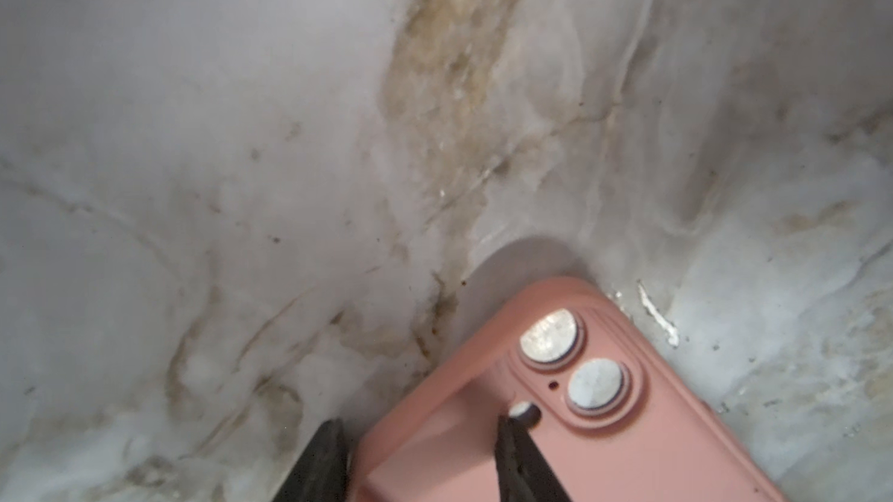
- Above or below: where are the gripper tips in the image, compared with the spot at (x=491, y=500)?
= above
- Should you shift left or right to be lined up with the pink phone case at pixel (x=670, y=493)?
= right
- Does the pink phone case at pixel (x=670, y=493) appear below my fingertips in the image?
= yes
